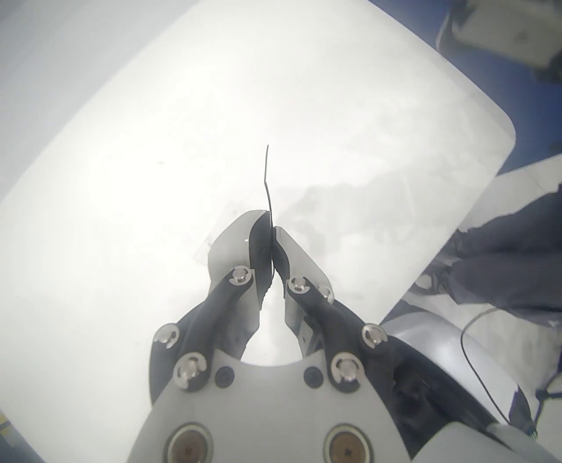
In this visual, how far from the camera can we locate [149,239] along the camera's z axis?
0.32 m

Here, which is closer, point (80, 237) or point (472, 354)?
point (80, 237)

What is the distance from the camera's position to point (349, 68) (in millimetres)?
342

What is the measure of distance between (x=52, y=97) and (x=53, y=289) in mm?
346

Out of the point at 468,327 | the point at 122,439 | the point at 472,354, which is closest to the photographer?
the point at 122,439

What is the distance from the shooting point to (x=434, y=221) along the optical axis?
0.32 m

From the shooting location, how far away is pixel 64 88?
1.139 ft

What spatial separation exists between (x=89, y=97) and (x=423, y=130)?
57.4 centimetres

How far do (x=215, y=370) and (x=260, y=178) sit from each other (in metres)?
0.29

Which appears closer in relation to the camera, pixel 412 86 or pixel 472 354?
pixel 412 86

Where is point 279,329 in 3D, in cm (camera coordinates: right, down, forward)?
(1.0, 14.4, 30.6)

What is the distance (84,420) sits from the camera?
295mm

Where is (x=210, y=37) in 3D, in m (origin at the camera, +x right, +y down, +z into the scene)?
(-0.109, -0.339, 0.348)

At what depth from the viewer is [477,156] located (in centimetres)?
32.6

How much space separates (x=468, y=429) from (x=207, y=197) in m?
0.56

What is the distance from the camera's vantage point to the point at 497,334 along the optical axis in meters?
0.84

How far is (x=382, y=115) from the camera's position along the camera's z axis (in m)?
0.33

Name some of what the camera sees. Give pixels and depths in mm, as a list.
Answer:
- tapered black strip [268,196]: 318 mm
